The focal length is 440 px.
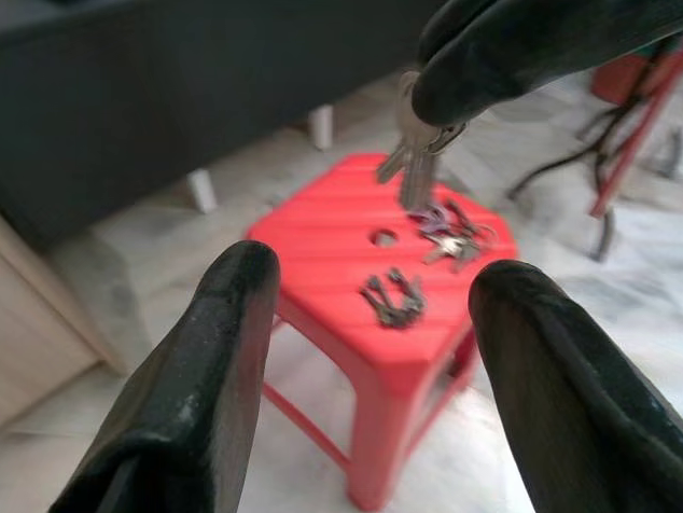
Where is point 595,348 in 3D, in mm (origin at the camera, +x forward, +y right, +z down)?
(66, 39, 14)

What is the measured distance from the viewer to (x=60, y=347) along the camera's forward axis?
73.5 cm

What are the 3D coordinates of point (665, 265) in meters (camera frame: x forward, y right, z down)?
(1.095, 0.827, 0.024)

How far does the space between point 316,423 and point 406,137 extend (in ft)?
2.531

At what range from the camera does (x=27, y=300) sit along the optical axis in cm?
63.4

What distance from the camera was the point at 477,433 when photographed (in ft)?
2.736

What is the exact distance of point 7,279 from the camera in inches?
23.38

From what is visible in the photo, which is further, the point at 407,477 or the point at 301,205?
the point at 407,477

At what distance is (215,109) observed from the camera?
875 millimetres

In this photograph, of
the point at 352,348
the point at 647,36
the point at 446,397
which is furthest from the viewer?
the point at 446,397

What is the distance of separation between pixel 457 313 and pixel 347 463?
34.2 centimetres

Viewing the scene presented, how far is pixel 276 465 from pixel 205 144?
64.1 centimetres

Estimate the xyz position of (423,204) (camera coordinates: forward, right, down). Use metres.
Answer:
(0.181, 0.034, -0.022)

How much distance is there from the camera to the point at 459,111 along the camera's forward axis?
0.436ft

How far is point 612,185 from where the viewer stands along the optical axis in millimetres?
798

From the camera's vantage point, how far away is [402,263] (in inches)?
20.89

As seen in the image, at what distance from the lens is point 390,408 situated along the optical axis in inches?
19.13

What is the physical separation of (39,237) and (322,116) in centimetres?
75.8

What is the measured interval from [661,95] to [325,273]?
615 millimetres

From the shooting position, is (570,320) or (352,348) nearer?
(570,320)

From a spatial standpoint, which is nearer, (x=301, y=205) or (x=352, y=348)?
(x=352, y=348)

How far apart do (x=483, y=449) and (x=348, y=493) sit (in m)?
0.268

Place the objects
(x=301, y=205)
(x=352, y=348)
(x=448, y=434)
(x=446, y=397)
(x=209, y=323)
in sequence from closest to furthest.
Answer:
(x=209, y=323) < (x=352, y=348) < (x=301, y=205) < (x=446, y=397) < (x=448, y=434)
